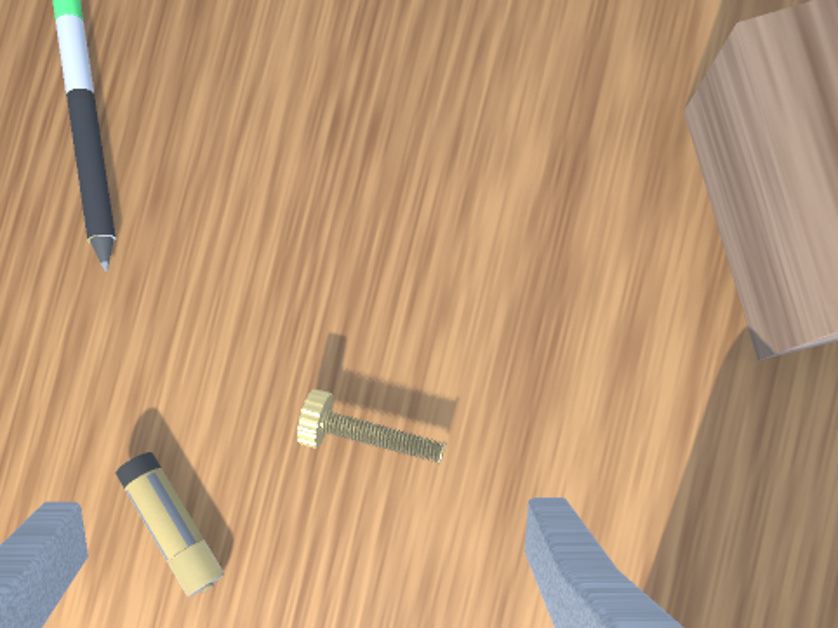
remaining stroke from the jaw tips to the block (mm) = 94
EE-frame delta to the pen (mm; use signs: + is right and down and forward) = (-91, -65, +182)
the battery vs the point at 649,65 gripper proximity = battery
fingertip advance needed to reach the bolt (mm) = 120
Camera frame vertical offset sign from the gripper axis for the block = up
